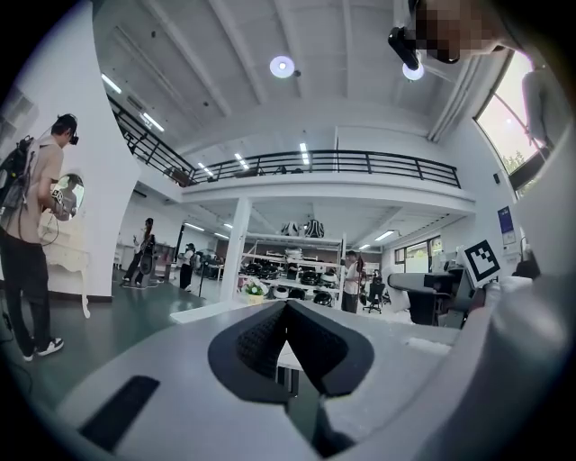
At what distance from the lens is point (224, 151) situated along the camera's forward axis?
594.7 centimetres

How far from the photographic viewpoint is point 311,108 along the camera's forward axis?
3.35m

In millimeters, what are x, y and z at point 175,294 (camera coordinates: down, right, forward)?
(1410, -2465, 2342)

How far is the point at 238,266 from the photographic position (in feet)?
8.38

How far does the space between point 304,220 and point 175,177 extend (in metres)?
4.49

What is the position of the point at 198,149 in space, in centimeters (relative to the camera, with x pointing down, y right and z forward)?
(-332.7, -359.9, 442.3)

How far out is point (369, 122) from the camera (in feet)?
9.43

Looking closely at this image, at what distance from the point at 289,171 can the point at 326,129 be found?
314.1 centimetres

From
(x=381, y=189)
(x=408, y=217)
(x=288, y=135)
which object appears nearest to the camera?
(x=381, y=189)

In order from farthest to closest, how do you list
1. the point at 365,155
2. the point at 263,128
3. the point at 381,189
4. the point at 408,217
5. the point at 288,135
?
the point at 288,135 → the point at 263,128 → the point at 408,217 → the point at 365,155 → the point at 381,189

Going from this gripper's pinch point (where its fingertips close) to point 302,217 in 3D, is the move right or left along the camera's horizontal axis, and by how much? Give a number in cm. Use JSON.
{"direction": "right", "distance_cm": 48.6}

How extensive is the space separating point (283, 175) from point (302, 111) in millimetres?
2789

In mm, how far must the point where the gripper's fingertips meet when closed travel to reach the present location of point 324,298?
2388

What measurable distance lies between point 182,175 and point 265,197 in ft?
10.77

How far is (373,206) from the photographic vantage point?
9.613 ft

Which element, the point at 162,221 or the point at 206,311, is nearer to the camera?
the point at 206,311

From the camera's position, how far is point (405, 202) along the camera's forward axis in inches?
80.18

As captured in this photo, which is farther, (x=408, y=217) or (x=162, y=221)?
(x=162, y=221)

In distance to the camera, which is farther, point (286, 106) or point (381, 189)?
point (286, 106)

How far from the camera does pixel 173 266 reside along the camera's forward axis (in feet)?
13.52

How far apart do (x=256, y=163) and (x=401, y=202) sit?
3428 mm

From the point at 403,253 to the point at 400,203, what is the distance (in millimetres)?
4383

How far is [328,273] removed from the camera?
2.33 m

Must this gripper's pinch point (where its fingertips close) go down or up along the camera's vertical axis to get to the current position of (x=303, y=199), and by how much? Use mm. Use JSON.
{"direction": "up", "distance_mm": 673}

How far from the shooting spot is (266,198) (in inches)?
109.02

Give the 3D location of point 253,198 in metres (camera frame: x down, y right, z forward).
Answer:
(-0.702, -0.734, 2.823)

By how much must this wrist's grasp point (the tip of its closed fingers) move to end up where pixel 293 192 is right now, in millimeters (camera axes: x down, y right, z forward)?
(-807, 113, 2452)
